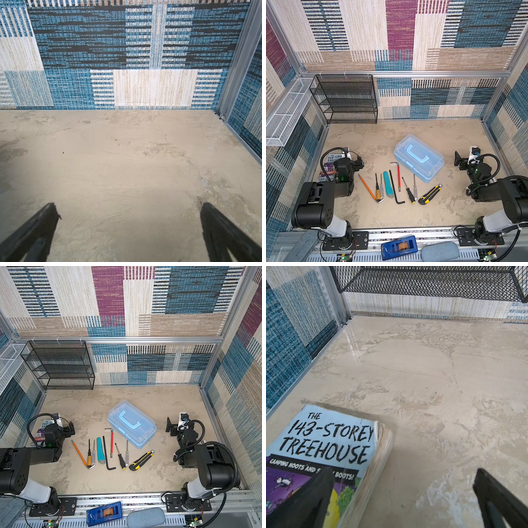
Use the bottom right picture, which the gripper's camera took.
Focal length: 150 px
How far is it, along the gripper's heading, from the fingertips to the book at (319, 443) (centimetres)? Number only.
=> 5.7
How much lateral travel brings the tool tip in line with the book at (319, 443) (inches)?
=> 3.4 left
